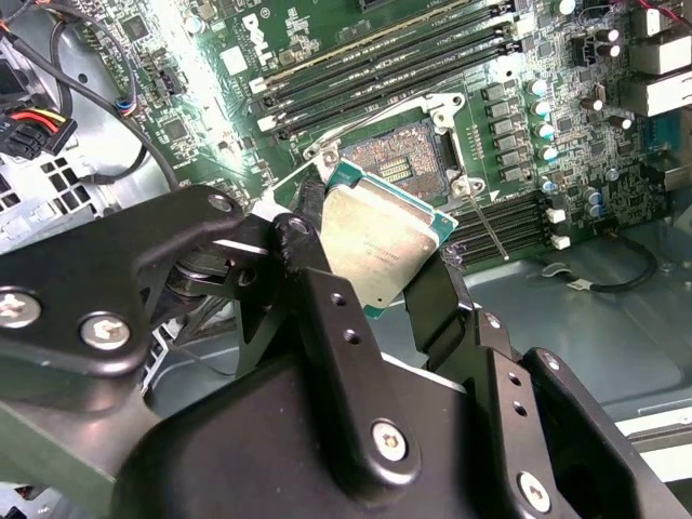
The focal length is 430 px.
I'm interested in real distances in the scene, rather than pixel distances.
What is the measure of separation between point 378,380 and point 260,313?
0.168 feet

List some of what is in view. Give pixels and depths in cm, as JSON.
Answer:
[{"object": "cpu", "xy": [378, 243], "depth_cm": 14.8}, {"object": "motherboard", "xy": [562, 142], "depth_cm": 26.2}]

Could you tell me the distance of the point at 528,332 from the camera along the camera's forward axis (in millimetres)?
245

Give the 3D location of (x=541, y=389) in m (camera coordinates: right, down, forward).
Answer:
(0.048, 0.033, 0.104)

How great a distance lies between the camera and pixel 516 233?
0.291 metres

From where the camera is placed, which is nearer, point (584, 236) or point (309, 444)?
point (309, 444)

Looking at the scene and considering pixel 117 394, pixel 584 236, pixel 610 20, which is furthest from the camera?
pixel 584 236

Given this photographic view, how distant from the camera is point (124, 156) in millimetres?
289

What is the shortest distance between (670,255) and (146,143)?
1.052 ft

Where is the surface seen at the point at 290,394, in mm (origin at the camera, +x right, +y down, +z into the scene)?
(-9, 23, 71)

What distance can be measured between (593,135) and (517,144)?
46mm

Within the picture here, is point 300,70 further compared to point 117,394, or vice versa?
point 300,70

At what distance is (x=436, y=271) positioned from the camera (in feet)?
0.470

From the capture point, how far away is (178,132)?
10.62 inches

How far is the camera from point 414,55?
9.54 inches

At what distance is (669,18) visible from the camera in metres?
0.214

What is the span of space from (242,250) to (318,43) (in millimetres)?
181

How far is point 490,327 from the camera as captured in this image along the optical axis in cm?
11.6
